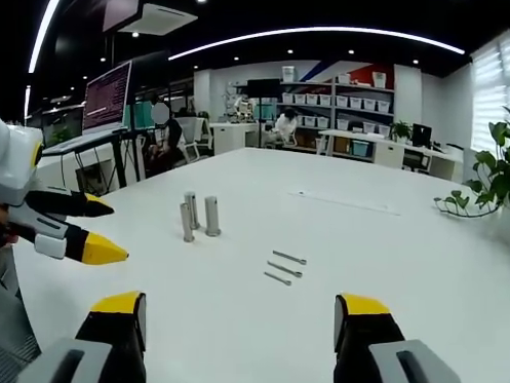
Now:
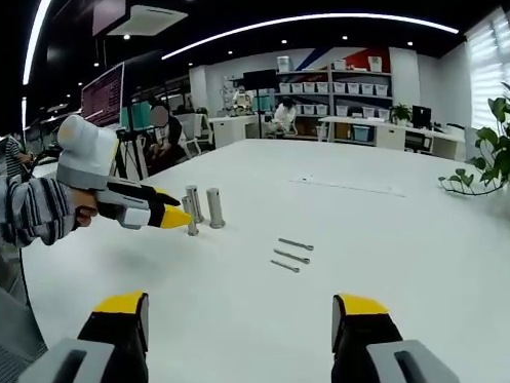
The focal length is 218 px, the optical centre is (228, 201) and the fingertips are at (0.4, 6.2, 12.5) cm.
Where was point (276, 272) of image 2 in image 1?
[269, 283]
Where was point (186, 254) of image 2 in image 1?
[182, 259]
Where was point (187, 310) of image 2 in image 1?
[182, 315]
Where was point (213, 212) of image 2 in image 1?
[210, 220]
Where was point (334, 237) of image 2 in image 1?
[327, 252]
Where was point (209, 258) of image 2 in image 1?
[205, 265]
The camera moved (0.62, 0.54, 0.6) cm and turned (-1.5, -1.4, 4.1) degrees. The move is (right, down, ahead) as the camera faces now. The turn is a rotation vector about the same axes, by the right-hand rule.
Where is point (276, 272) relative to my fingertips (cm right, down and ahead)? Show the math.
In image 1: (269, 283)
Lens distortion: small
With the camera's turn undone = (269, 283) rotated by (1.5, 1.4, -4.1) degrees = (280, 274)
Shift in x = 280 − 276 = 4 px, too small to triangulate
Depth ≈ 24.4 cm
Right of the camera ≈ 5.7 cm
Down from the camera ≈ 8.4 cm
Offset = (right, down, depth) − fingertips = (5.7, 8.4, 24.4) − (0.4, 6.2, 12.5) = (5.3, 2.2, 11.9) cm
Would the fingertips close on that exact spot? no
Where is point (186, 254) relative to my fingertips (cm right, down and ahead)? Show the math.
In image 1: (182, 259)
Lens distortion: small
With the camera's turn undone = (182, 259) rotated by (1.5, 1.4, -4.1) degrees = (192, 256)
Shift in x = 192 − 186 = 6 px, too small to triangulate
Depth ≈ 29.5 cm
Right of the camera ≈ -5.9 cm
Down from the camera ≈ 7.4 cm
Offset = (right, down, depth) − fingertips = (-5.9, 7.4, 29.5) − (0.4, 6.2, 12.5) = (-6.3, 1.2, 17.0) cm
Would the fingertips close on that exact spot? no
